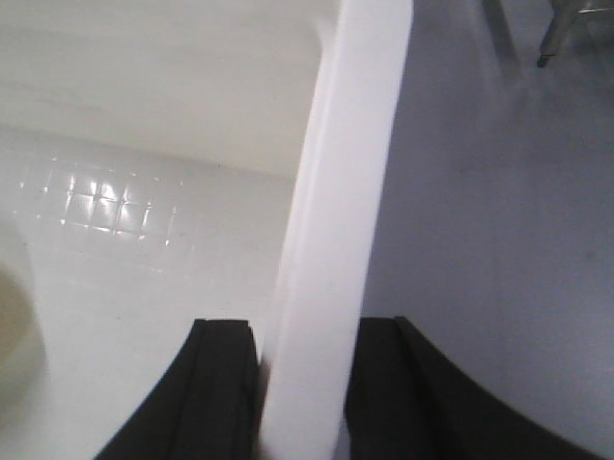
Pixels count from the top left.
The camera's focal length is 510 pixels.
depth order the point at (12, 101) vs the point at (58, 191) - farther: point at (58, 191)
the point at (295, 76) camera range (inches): 7.3
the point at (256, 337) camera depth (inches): 11.9
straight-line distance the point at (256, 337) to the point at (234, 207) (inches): 3.2
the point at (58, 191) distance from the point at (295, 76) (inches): 8.8
